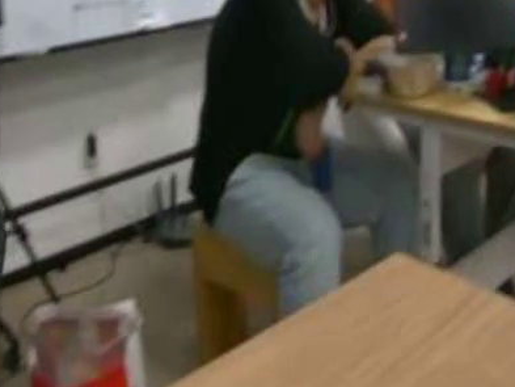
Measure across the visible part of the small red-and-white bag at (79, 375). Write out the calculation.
Real size ~ 29.9 cm
Opposite edges: (32, 379), (144, 371)
Apparent size = sqrt((144 - 32)**2 + (379 - 371)**2) = 112 px
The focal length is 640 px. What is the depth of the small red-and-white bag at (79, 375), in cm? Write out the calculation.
Distance from the camera = focal length * real size / apparent size = 640 * 29.9 / 112 = 170.9 cm
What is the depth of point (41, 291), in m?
2.64
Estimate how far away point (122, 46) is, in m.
2.82
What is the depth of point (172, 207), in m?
3.11
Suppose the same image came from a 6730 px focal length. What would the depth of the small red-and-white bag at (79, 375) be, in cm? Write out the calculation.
Distance from the camera = focal length * real size / apparent size = 6730 * 29.9 / 112 = 1796.7 cm
